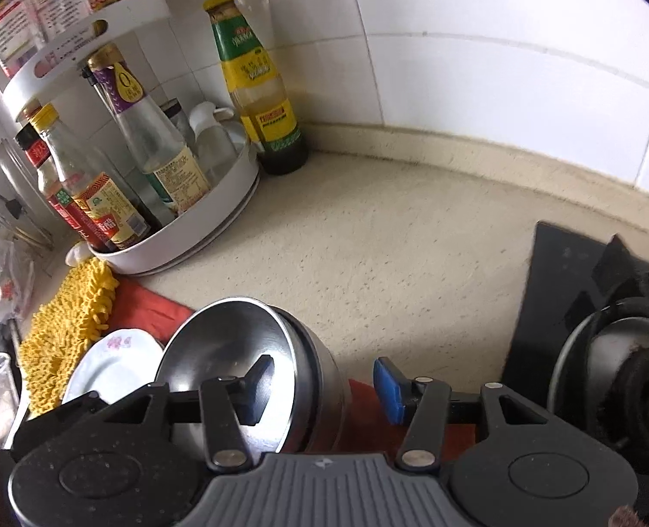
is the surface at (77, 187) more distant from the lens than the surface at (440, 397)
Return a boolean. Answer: true
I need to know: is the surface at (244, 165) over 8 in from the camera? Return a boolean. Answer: true
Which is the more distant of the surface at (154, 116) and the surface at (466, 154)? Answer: That's the surface at (466, 154).
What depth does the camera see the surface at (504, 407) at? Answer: About 3.0 in.
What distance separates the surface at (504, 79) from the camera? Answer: Roughly 9.8 in.
